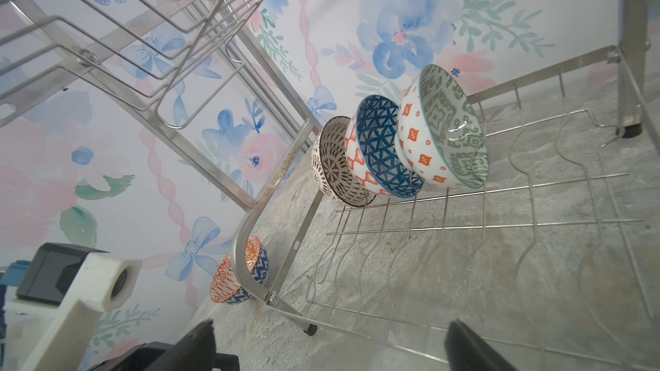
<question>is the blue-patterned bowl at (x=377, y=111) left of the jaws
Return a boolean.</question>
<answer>false</answer>
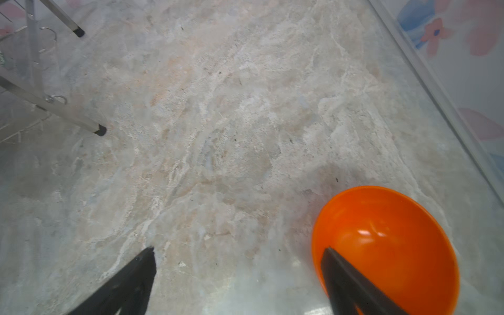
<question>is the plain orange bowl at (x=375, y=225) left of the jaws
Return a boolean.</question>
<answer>false</answer>
